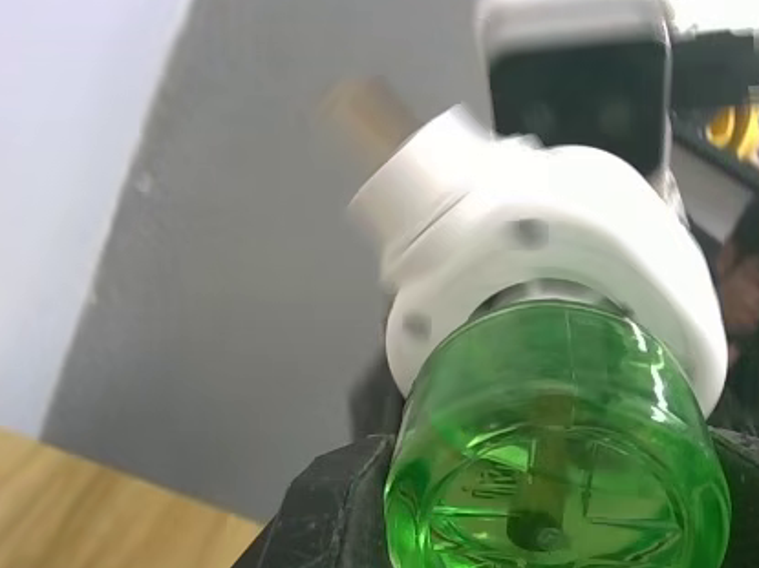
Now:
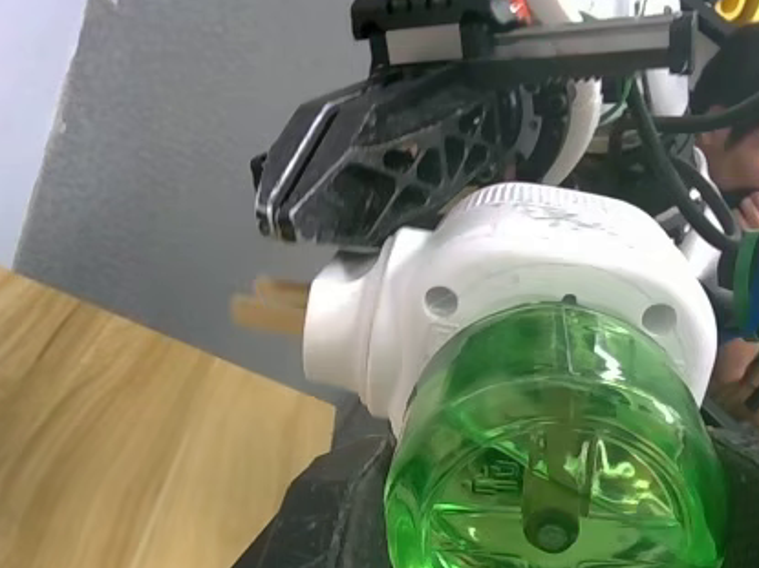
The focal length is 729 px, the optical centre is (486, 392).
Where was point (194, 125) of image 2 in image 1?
[214, 290]
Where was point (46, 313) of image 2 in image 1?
[69, 482]
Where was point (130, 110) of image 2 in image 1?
[156, 280]
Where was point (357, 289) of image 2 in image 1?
moved
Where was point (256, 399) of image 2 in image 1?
hidden
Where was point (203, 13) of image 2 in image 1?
[224, 193]
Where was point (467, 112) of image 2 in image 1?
moved
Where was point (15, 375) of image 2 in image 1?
[36, 549]
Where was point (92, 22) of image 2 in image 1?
[123, 207]
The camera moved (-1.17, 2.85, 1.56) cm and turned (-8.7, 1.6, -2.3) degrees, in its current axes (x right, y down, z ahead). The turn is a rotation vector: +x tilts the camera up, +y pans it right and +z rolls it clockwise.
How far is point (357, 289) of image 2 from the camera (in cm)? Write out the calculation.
Same point in image 1: it moved, so can't triangulate
Depth by eye ≈ 13.9 cm
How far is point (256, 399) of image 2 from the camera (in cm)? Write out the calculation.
Same point in image 1: hidden, so can't triangulate
Depth by eye ≈ 54.5 cm
